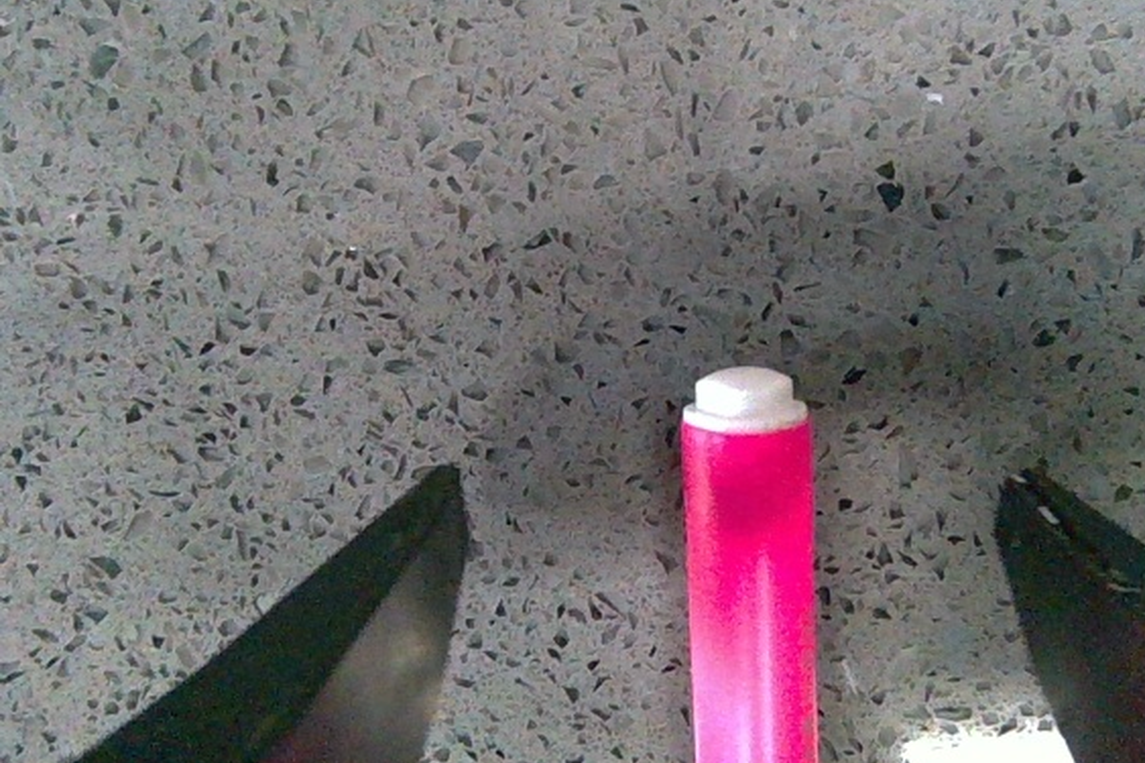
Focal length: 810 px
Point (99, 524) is zero millimetres above the floor.
